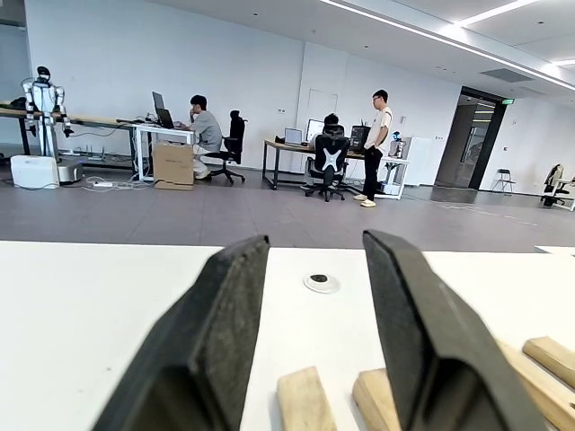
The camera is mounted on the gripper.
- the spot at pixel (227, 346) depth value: 6.2 cm
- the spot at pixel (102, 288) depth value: 35.3 cm
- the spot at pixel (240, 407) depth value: 6.9 cm
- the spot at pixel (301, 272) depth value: 47.8 cm
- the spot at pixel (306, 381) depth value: 24.6 cm
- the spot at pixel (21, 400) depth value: 20.7 cm
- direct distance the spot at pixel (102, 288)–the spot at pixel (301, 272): 28.6 cm
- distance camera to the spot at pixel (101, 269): 39.0 cm
